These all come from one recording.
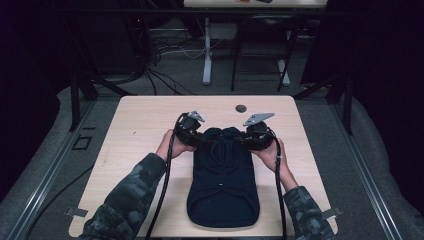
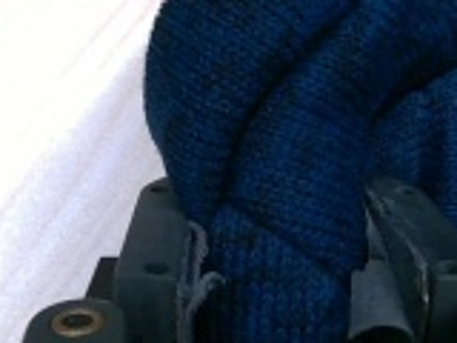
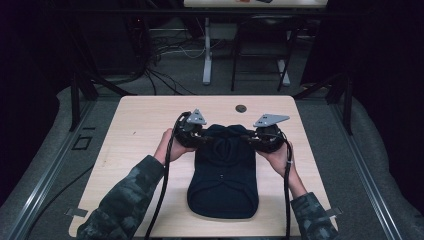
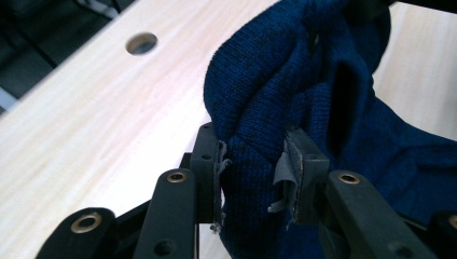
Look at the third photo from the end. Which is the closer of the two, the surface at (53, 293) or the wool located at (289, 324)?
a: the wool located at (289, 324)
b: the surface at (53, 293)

a: the wool located at (289, 324)

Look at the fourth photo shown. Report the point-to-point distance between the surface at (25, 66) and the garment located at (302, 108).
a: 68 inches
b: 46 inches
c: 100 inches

a: 68 inches

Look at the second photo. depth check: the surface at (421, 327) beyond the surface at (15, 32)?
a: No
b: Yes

a: No

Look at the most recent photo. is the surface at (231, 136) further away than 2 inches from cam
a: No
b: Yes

b: Yes

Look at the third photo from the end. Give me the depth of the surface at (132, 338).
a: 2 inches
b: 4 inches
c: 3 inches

c: 3 inches

